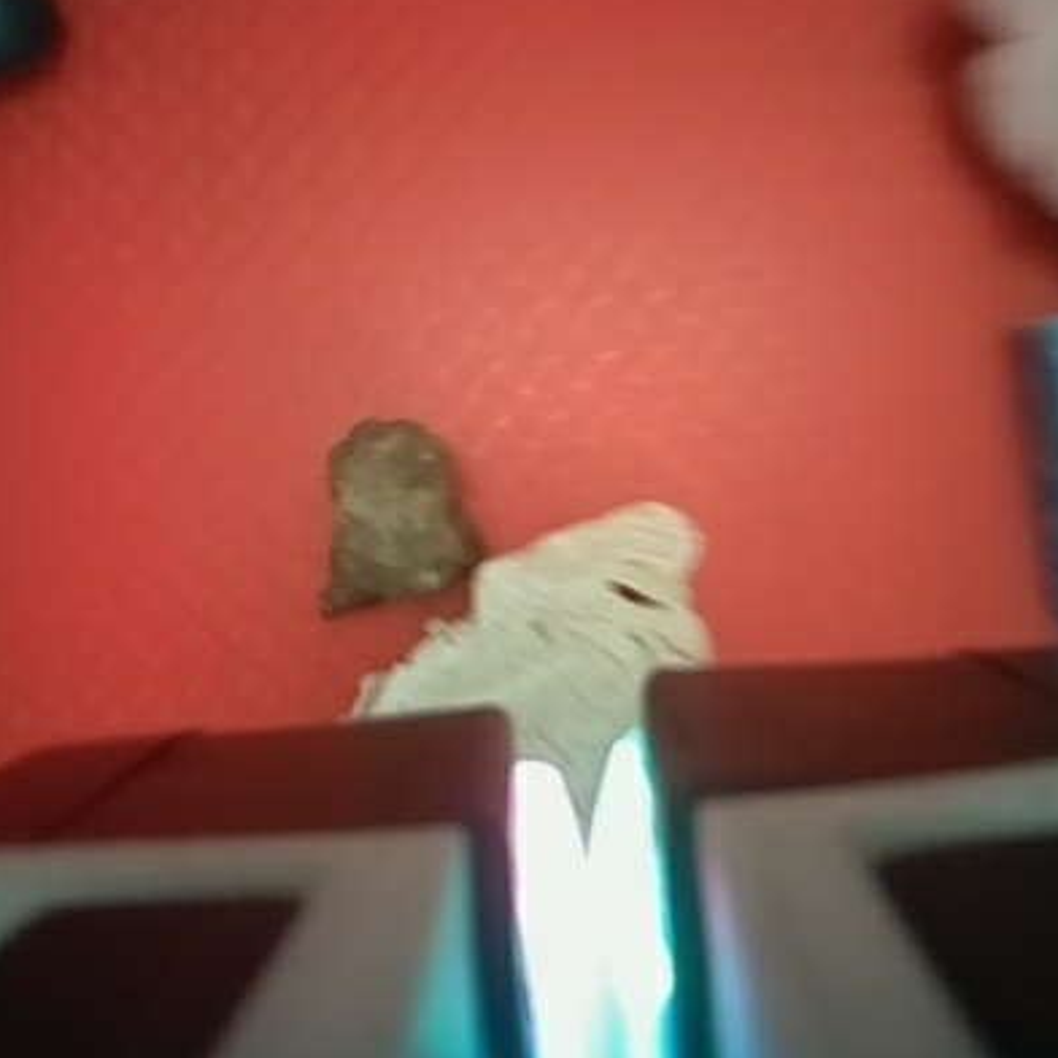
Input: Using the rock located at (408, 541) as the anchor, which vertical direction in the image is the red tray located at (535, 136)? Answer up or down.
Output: up
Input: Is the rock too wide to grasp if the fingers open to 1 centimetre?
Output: yes
